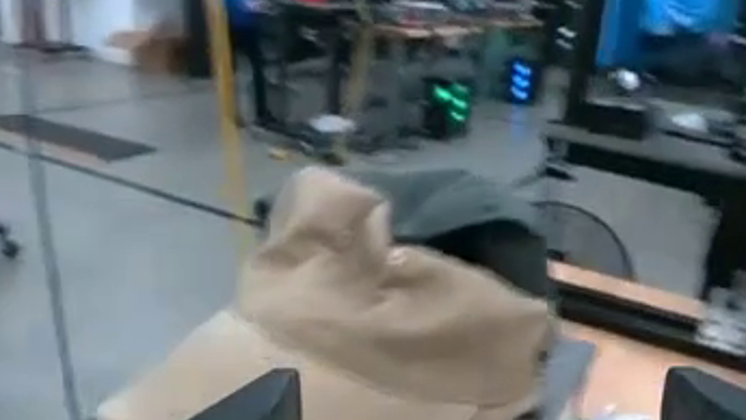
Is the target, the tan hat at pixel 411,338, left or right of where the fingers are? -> Left.
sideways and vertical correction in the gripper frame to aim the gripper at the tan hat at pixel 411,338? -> Left by 12 mm, then down by 86 mm.
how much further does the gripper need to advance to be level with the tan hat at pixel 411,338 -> About 198 mm.
